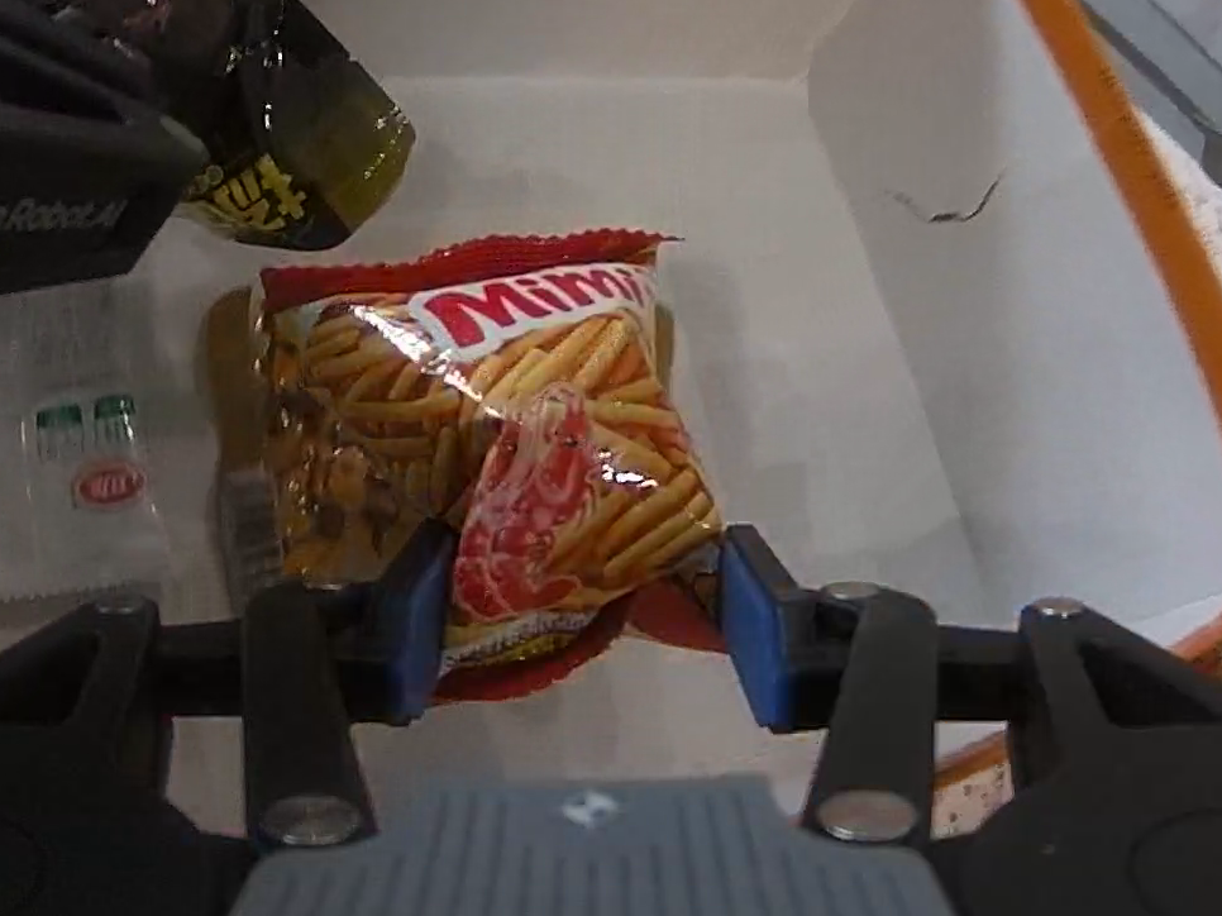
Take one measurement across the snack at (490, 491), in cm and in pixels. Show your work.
Real span ≈ 6.2 cm
Endpoints: (455, 247), (516, 662)
Span in the image = √((516 - 455)² + (662 - 247)²) = 419 px
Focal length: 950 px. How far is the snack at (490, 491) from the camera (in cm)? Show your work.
Distance = focal length × real span / span in the image = 950 × 6.2 / 419 = 14.1 cm
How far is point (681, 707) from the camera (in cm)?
21.6
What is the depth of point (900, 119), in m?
0.268
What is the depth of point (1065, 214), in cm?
21.3
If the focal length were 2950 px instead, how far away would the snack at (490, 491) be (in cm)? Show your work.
Distance = focal length × real span / span in the image = 2950 × 6.2 / 419 = 43.7 cm
